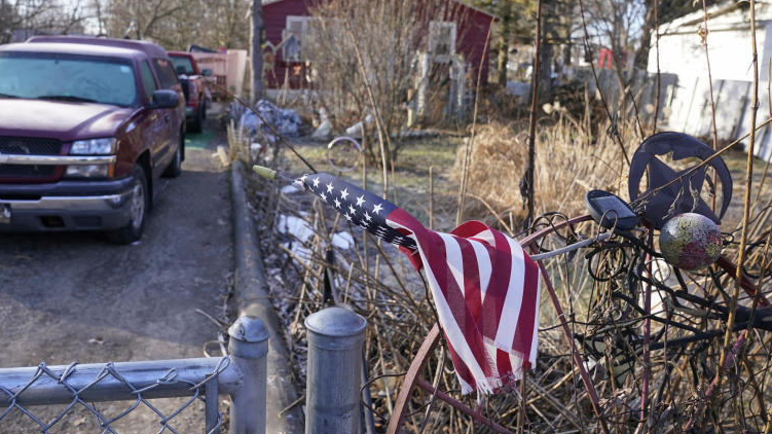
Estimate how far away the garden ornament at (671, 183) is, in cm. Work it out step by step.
Endpoints: (627, 180), (732, 180)
Actual size: about 29.1 cm
Size in pixels = 732 - 627 = 105 px
Focal length: about 630 px
Depth = focal length * actual size / size in pixels = 630 * 29.1 / 105 = 174.6 cm
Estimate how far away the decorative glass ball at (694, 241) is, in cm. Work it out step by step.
Endpoints: (658, 241), (722, 241)
Actual size: about 15.0 cm
Size in pixels = 722 - 658 = 64 px
Depth = focal length * actual size / size in pixels = 630 * 15.0 / 64 = 147.7 cm
